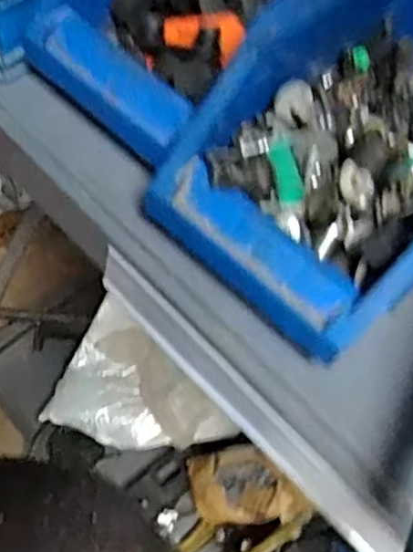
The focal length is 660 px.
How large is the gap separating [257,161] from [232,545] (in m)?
0.928

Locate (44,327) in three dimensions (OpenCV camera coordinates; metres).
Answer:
(-0.312, 0.099, 1.226)

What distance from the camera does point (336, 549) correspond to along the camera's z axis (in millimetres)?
1164

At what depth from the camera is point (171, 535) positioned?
116.6 centimetres

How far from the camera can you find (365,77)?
19.34 inches

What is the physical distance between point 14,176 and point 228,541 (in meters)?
0.805

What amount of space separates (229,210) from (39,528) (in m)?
0.247

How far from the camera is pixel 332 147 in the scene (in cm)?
41.5

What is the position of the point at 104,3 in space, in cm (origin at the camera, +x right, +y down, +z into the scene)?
(-7.5, -19.5, 48.1)

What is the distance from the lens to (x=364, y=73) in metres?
0.491

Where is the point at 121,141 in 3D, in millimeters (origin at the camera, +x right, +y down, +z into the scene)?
(-60, -91, 454)

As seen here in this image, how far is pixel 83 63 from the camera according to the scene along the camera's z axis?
1.438 ft

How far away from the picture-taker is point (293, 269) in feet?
1.261

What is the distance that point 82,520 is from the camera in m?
0.194

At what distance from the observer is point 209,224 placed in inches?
15.69

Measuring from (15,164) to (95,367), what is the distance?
17.08 inches

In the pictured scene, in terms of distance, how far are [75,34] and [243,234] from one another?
18.1cm
